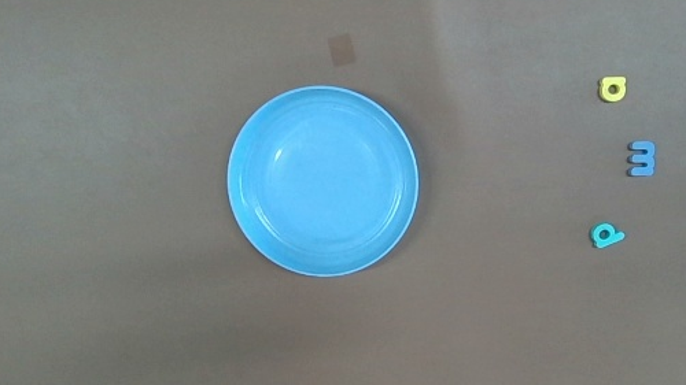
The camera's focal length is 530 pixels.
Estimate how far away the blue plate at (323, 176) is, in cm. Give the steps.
Actual span ≈ 19.7 cm
Edges: (323, 87), (323, 276)
Span in pixels = 276 − 87 = 189 px
Distance = focal length × actual span ÷ span in pixels = 530 × 19.7 ÷ 189 = 55.2 cm
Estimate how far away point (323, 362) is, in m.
0.606
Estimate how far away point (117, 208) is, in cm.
58.1
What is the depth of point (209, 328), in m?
0.602
